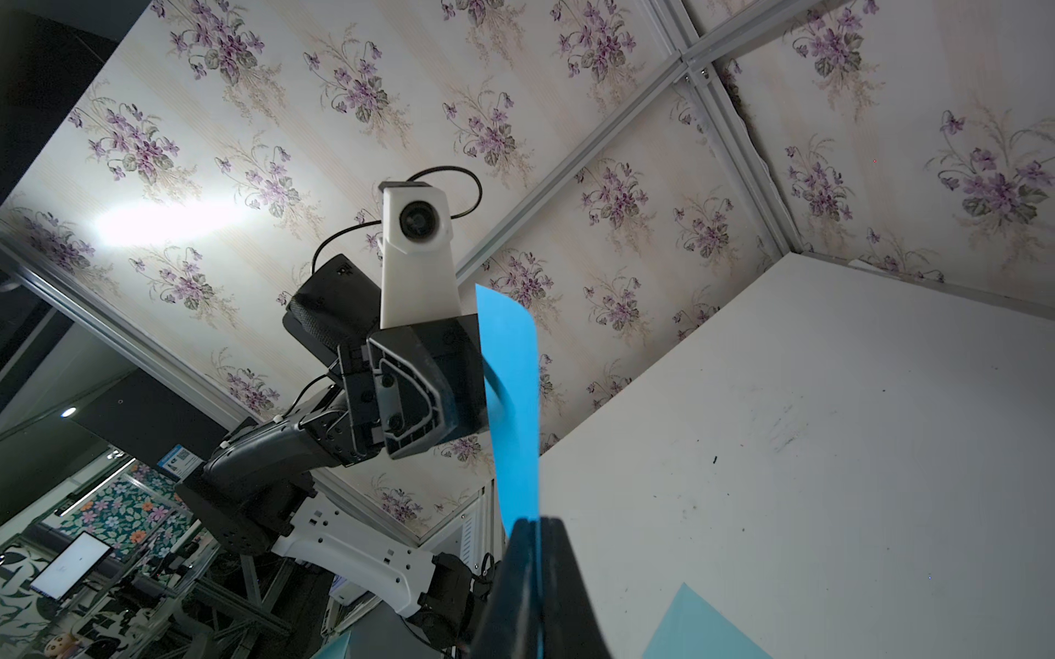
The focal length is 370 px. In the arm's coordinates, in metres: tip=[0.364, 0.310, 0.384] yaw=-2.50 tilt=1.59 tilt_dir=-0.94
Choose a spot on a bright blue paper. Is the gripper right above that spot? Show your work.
Bright blue paper: at (694, 632)
Going straight down, the gripper lands: below the image
Error right in the image: about -0.092 m
Error up in the image: about 0.164 m
Image right, in the arm's axes = (cos(yaw), sin(yaw)) = (cos(-2.50), sin(-2.50)) = (-0.801, -0.598)
Image up, in the arm's axes = (-sin(yaw), cos(yaw)) = (0.598, -0.801)
Move = error right * image right + error up * image up = -0.092 * (-0.801, -0.598) + 0.164 * (0.598, -0.801) = (0.172, -0.076) m
New position = tip + move = (0.364, 0.310) + (0.172, -0.076) = (0.536, 0.234) m
Length of the move = sqrt(0.172^2 + (-0.076)^2) = 0.188 m
Lined up (within 0.02 m)? 0.188 >= 0.02, so no
